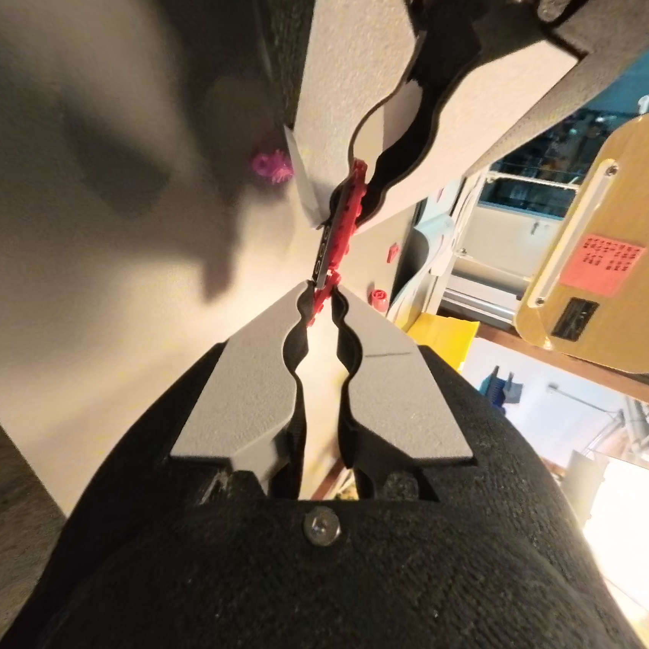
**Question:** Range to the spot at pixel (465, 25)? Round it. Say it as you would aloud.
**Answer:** Eight centimetres.

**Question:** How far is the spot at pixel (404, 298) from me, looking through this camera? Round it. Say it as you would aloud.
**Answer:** Forty-four centimetres.

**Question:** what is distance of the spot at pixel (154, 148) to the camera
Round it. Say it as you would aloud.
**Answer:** Nine centimetres.

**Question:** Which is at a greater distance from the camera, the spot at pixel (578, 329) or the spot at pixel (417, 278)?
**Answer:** The spot at pixel (578, 329).

